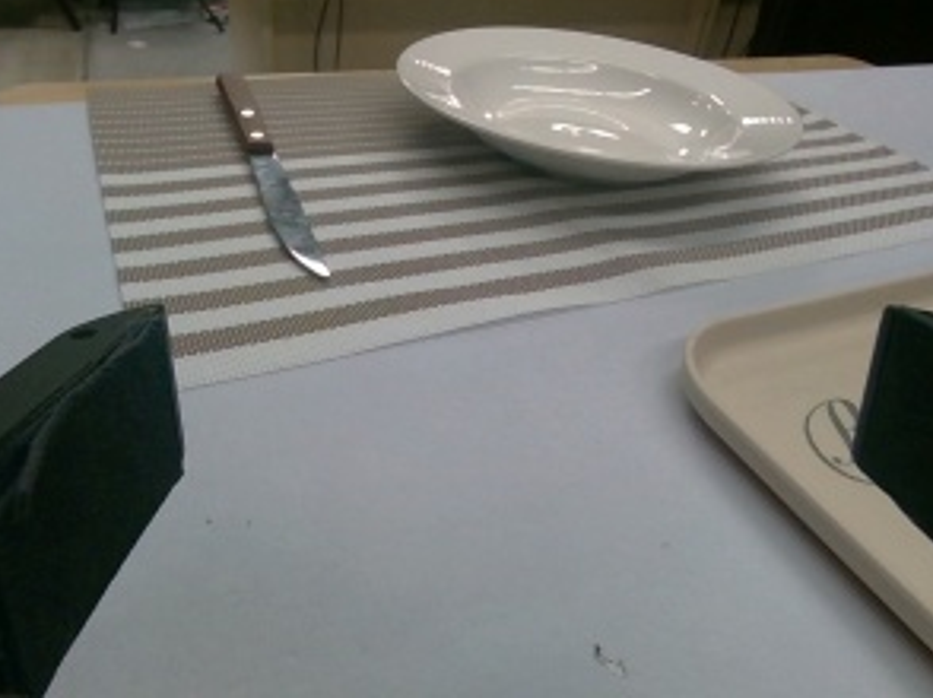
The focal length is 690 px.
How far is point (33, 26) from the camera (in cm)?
269.4
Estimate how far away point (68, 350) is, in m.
0.07
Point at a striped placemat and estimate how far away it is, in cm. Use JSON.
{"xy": [471, 242], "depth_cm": 28.6}
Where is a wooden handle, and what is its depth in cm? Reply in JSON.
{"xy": [239, 103], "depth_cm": 36.0}
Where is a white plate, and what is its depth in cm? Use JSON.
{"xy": [610, 109], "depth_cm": 41.3}
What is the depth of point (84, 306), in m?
0.23
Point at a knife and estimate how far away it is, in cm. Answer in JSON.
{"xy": [287, 220], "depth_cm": 27.9}
